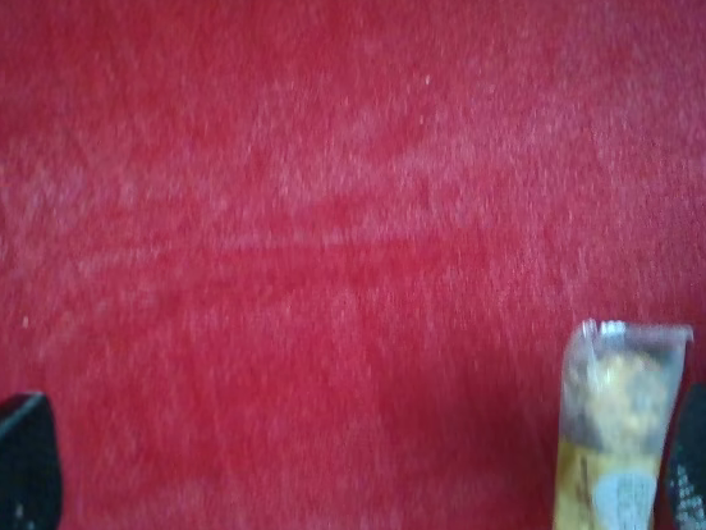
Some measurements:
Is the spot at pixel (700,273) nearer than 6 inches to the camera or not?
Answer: No
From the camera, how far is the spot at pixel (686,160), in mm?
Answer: 324 millimetres
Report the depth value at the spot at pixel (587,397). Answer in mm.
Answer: 296 millimetres
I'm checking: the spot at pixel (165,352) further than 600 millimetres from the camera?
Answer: No
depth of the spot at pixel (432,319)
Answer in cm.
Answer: 32.3 centimetres
